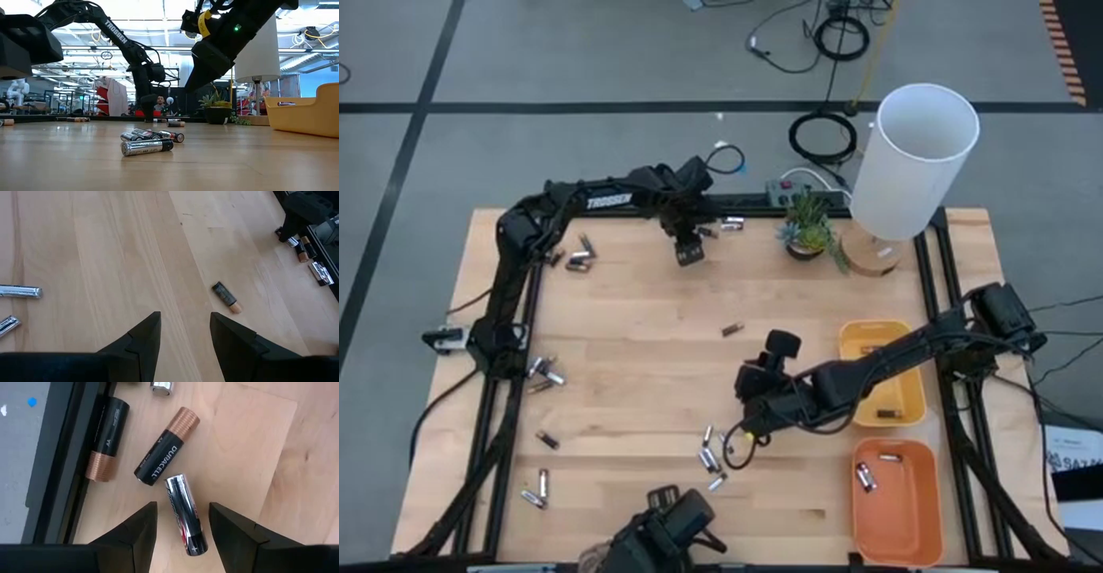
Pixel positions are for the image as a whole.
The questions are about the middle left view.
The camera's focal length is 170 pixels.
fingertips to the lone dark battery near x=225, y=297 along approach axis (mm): 111
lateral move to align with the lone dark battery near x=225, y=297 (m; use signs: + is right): 0.062
